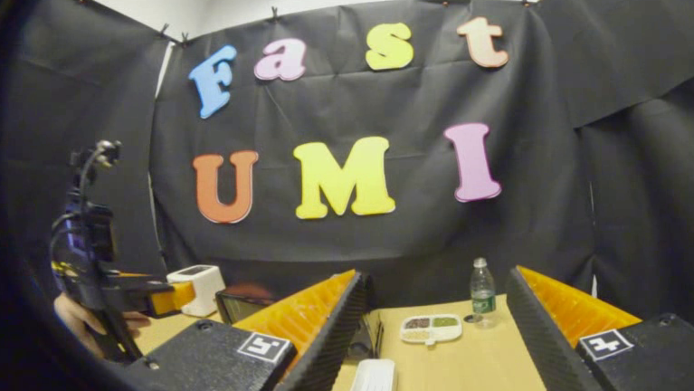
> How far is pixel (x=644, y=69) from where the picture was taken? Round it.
37 cm
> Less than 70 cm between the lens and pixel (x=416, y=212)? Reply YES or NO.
NO
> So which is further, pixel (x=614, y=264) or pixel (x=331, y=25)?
pixel (x=331, y=25)
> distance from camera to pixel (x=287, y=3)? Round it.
121 cm
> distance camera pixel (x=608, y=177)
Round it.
64 cm
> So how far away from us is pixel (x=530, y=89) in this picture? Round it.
87 cm
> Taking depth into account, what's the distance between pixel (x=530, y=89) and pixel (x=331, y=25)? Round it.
91 cm
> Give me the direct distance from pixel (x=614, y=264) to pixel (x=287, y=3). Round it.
197 cm
